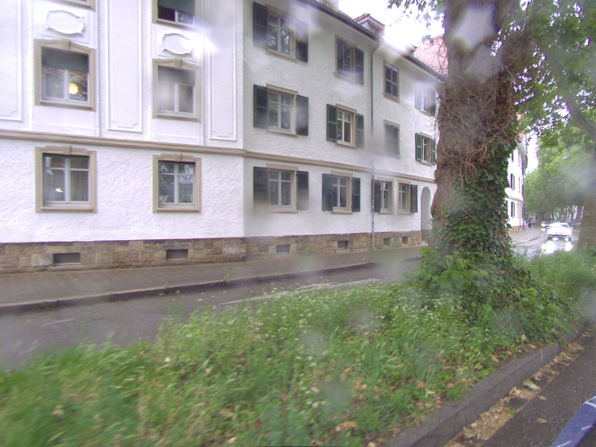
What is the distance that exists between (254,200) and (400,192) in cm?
997

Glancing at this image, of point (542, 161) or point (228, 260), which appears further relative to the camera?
point (542, 161)

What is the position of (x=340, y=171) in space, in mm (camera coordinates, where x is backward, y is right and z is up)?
(-16386, 1907, 2199)

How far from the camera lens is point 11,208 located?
1045cm

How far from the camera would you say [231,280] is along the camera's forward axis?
31.9ft

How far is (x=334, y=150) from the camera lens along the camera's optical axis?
53.3 ft

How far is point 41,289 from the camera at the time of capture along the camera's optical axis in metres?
8.21

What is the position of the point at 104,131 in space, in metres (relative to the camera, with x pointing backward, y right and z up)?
(-11.37, -5.93, 2.71)

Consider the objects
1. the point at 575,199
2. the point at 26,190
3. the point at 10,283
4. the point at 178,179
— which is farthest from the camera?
the point at 575,199

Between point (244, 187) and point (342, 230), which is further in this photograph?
point (342, 230)

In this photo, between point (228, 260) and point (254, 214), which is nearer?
point (228, 260)

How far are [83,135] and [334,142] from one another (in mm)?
9541

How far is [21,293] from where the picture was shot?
7.68 m

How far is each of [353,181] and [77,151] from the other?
10.9m

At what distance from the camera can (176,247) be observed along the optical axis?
12168 mm

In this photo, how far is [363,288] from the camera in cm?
1738

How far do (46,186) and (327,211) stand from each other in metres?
10.1

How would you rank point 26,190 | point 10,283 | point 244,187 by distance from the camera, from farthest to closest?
point 244,187 > point 26,190 > point 10,283

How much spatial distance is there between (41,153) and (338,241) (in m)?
11.1

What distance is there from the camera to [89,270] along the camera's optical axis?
1095cm

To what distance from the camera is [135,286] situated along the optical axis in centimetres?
859

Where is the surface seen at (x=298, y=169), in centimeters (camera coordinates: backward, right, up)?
(-1483, 2, 208)

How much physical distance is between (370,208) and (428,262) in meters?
12.9
